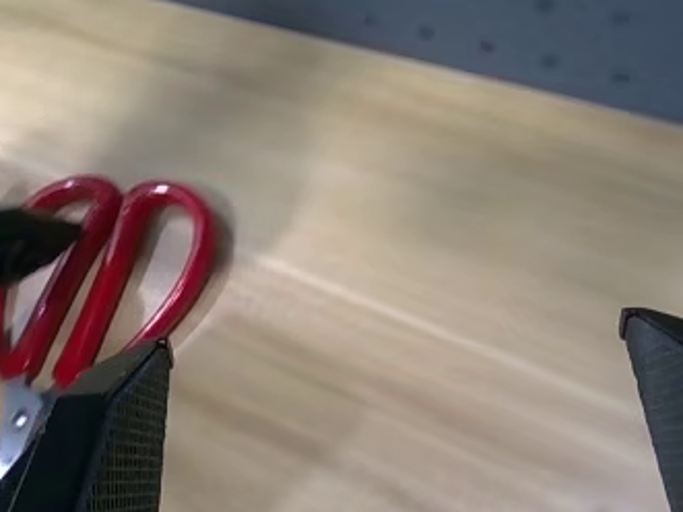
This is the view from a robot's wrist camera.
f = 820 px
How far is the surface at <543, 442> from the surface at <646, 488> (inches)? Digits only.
1.1
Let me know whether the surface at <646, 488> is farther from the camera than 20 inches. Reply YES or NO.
NO
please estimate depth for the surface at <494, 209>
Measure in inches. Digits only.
10.8
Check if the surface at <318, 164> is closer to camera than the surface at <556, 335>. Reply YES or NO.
NO
